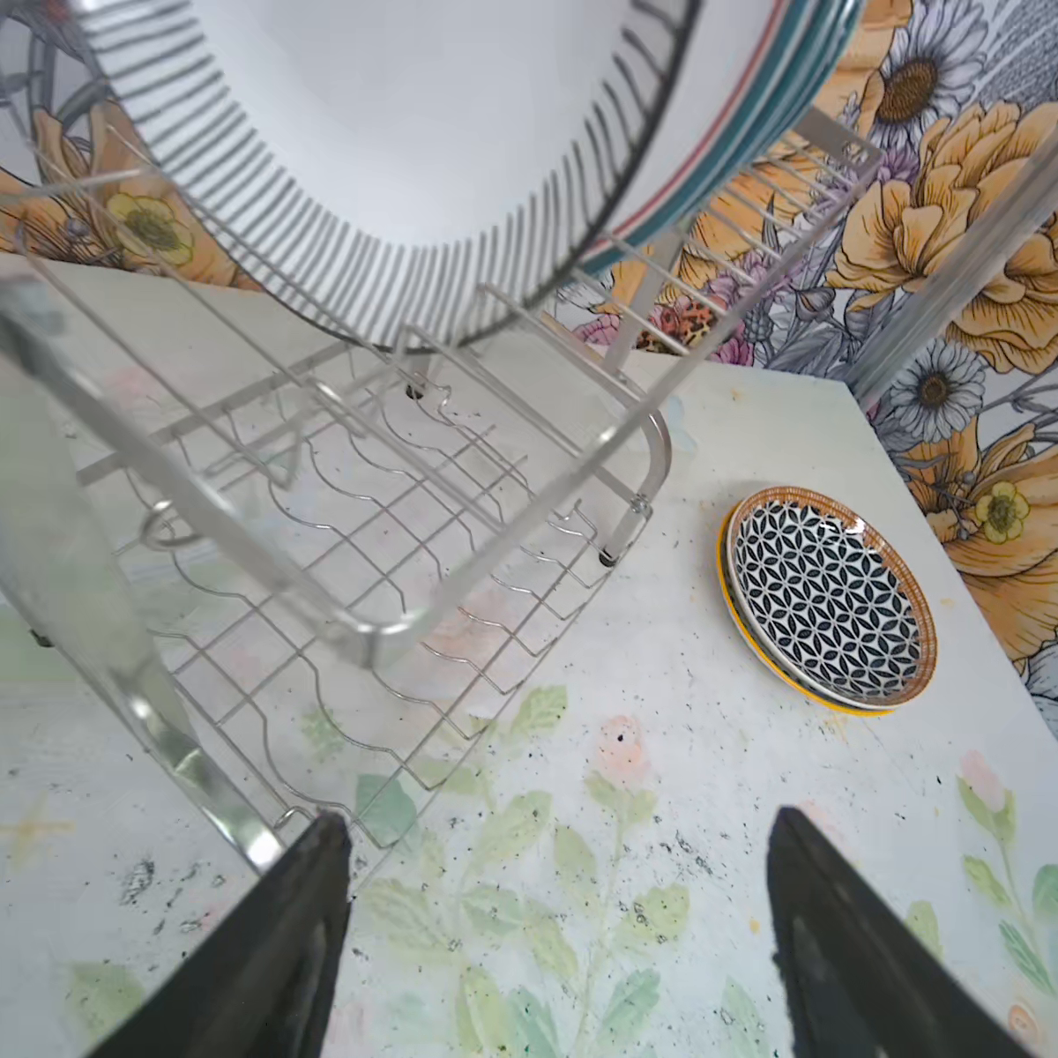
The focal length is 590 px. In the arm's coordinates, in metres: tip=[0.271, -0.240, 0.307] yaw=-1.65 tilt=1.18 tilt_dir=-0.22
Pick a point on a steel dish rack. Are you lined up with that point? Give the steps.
Steel dish rack: at (386, 516)
Where the gripper would land if lowered straight down: (379, 982)
Offset right in the picture ≈ -0.046 m
Offset up in the picture ≈ 0.276 m
Picture right, in the arm's axes = (cos(yaw), sin(yaw)) = (cos(-1.65), sin(-1.65)) = (-0.079, -0.997)
Picture up, in the arm's axes = (-sin(yaw), cos(yaw)) = (0.997, -0.079)
Move = offset right × picture right + offset up × picture up = -0.046 × (-0.079, -0.997) + 0.276 × (0.997, -0.079) = (0.279, 0.024) m
Goal = tip + move = (0.271, -0.240) + (0.279, 0.024) = (0.550, -0.216) m
Distance to move = √(0.279² + 0.024²) = 0.280 m
Lined up (within 0.02 m)? 0.280 ≥ 0.02, so no
